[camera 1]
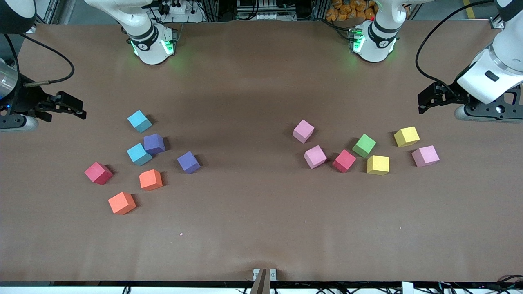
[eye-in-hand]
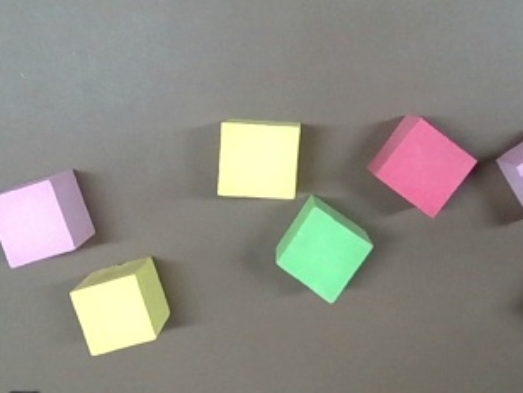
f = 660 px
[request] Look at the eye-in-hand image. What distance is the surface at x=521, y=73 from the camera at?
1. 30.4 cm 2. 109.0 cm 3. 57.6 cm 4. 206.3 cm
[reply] 3
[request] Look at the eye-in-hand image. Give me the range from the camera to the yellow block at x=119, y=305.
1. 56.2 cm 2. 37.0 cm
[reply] 1
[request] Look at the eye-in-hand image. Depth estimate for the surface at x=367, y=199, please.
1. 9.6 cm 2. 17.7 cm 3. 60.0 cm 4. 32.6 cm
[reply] 3
